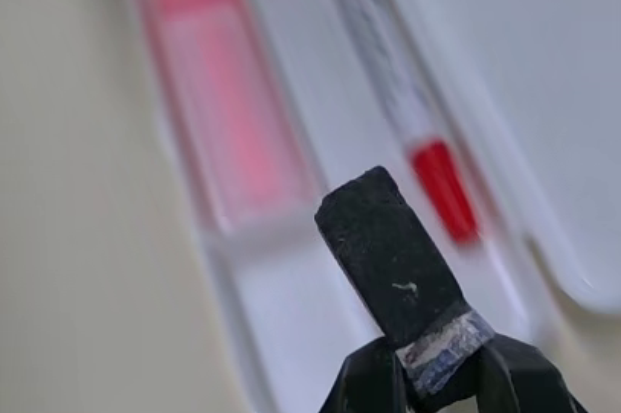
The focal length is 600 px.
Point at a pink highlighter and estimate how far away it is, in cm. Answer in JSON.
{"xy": [228, 118], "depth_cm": 19.4}
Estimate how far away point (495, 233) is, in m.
0.18
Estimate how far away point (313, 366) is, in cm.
16.9
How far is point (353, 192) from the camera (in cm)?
10.7
